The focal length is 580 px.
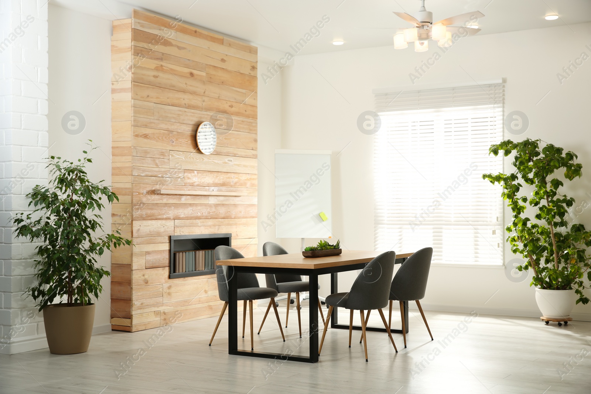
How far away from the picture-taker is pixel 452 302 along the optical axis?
22.2ft

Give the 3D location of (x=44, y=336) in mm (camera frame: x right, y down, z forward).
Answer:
(-2084, 1156, 4828)

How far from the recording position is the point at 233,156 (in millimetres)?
6742

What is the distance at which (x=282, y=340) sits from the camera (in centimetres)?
507

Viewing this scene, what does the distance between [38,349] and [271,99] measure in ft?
14.2

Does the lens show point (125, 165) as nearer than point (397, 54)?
Yes

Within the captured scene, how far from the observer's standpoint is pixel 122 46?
5586mm

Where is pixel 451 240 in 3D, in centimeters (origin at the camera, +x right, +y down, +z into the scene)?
(184, 51, 684)

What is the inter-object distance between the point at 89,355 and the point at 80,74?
100 inches

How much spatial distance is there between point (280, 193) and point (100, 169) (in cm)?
231

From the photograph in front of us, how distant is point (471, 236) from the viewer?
673 cm

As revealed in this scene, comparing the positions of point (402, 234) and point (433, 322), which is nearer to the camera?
point (433, 322)

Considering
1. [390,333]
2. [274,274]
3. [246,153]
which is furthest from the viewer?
[246,153]

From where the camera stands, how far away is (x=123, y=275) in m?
5.53

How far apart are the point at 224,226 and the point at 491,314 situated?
125 inches

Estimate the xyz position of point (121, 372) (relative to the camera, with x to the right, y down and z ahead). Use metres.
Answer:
(-1.19, 1.21, 4.00)

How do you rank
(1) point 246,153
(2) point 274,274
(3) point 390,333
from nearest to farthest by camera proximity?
1. (3) point 390,333
2. (2) point 274,274
3. (1) point 246,153

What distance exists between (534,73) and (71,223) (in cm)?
506

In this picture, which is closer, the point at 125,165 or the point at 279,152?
the point at 125,165

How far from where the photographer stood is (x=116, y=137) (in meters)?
5.60

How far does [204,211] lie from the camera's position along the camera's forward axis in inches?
249

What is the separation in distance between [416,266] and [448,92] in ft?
9.39

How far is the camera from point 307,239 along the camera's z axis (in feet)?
25.2
